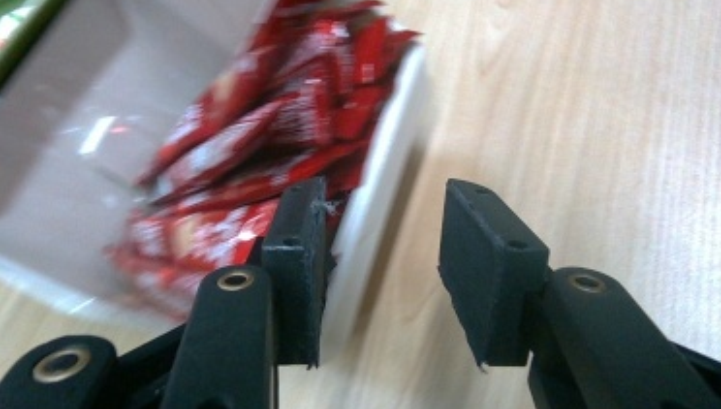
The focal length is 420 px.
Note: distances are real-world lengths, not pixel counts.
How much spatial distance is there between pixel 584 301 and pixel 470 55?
7.30 inches

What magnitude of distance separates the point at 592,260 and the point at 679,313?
2.9 centimetres

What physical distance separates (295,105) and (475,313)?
8.9 cm

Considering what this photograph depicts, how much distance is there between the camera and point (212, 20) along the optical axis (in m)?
0.20

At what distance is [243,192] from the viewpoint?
0.15 m

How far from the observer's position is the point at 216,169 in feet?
0.51

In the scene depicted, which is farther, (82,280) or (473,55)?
(473,55)

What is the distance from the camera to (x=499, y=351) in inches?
3.23

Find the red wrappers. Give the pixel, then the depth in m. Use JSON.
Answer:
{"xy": [256, 152], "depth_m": 0.153}

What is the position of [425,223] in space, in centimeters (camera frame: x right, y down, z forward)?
(2.9, 0.9, 19.2)

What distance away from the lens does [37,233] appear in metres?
0.18

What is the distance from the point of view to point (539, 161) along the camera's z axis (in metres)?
0.18

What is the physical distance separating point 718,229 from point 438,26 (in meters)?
0.17

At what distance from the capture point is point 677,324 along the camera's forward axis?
0.444ft

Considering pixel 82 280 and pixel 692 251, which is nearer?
pixel 692 251

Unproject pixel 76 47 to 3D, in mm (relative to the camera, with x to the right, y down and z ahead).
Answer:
(-134, -74, 192)

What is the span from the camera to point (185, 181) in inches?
6.54

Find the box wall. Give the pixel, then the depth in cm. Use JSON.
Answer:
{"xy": [373, 231], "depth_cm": 14.4}

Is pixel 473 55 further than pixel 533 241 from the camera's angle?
Yes
